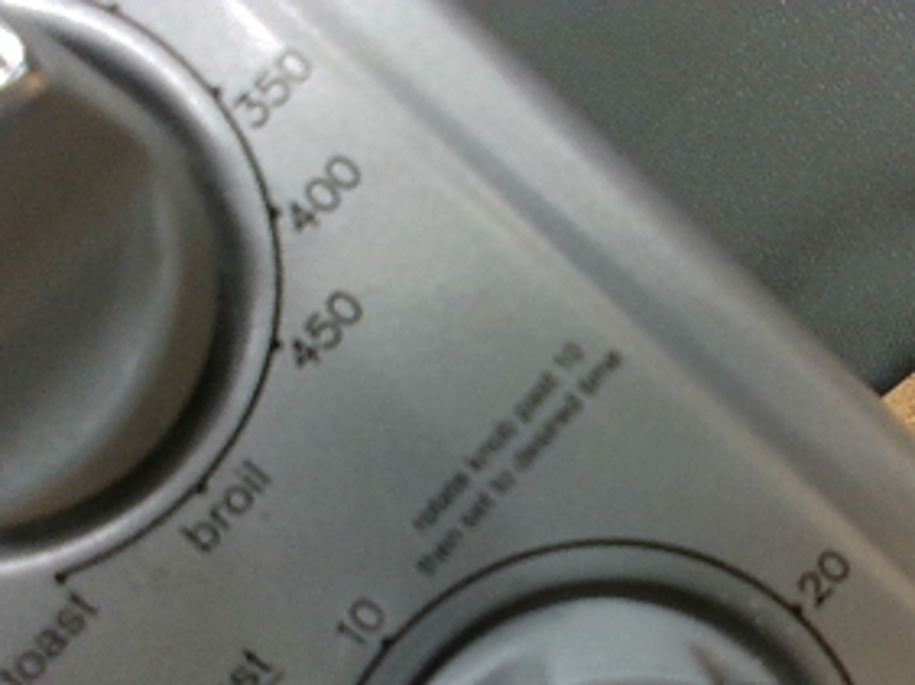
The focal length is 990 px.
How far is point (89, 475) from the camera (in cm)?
6.8
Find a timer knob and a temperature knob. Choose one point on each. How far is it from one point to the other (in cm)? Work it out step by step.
Timer knob: pixel (621, 644), depth ≈ 7.1 cm
Temperature knob: pixel (82, 293), depth ≈ 6.3 cm
Gap in the image plane ≈ 4.2 cm
Depth gap = 7.1 − 6.3 = 0.8 cm
Total distance = √(gap in the image plane² + depth gap²) = √(4.2² + 0.8²) = 4.3 cm
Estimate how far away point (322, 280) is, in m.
0.07
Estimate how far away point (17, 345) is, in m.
0.06
